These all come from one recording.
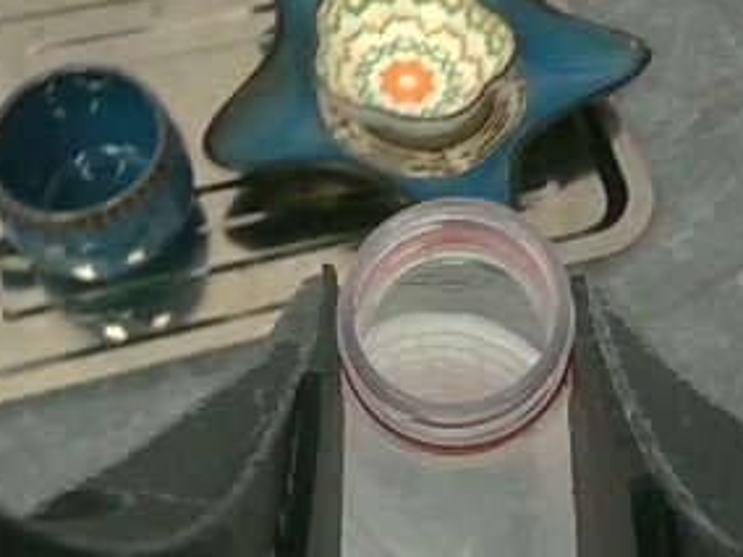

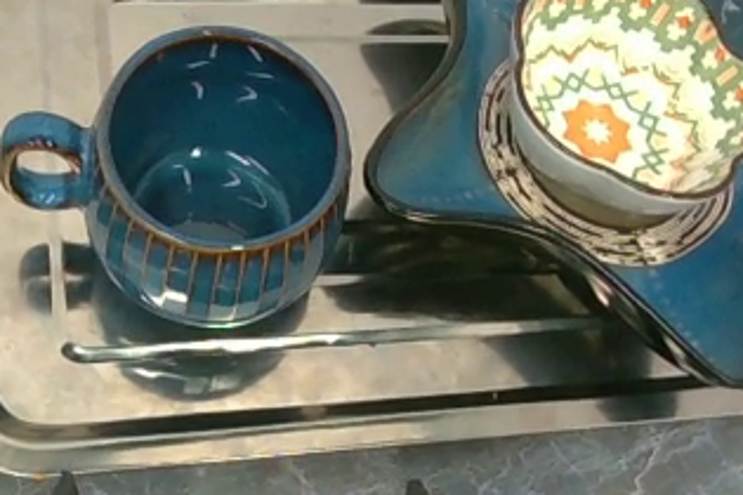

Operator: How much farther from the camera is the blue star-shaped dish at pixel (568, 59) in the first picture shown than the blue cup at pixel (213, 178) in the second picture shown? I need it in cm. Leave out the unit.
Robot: 18.5
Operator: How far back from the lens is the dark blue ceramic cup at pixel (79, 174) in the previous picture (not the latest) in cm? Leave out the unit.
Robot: 47.5
